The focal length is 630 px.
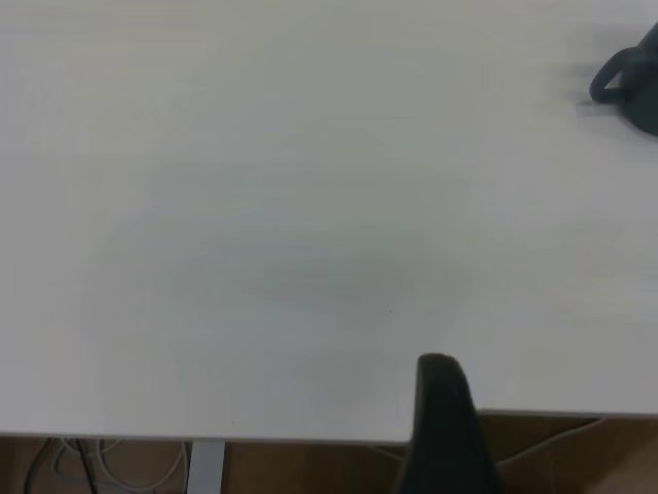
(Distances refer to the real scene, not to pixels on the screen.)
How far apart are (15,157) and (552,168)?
0.464 meters

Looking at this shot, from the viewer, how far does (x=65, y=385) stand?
0.469m

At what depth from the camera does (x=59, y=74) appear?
58.5 centimetres

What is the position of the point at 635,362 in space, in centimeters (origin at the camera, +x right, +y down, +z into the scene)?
(22.7, 8.2, 48.2)

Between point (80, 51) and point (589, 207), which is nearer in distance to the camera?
point (589, 207)

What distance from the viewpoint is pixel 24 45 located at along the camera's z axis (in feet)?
1.964

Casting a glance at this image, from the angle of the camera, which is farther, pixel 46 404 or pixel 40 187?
pixel 40 187

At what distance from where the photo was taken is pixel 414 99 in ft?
1.898

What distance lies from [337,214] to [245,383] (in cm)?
15.8

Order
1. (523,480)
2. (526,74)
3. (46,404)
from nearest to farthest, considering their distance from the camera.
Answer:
(46,404), (526,74), (523,480)

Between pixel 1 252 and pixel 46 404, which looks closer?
pixel 46 404

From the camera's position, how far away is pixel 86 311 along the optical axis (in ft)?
1.614

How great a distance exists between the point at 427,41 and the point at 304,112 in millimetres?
142

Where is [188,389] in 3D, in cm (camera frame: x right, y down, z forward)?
(-10.9, 10.0, 46.8)

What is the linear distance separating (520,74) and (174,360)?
0.401 meters

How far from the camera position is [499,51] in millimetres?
601

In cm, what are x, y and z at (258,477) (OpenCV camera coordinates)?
(-15.6, 45.0, 128.0)

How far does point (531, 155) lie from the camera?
21.85 inches

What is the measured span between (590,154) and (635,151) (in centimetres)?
4.0

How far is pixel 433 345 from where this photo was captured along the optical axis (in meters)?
0.484

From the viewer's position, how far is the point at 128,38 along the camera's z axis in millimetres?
603

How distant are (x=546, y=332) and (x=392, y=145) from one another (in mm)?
205

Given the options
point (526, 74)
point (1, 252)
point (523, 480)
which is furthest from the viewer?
point (523, 480)
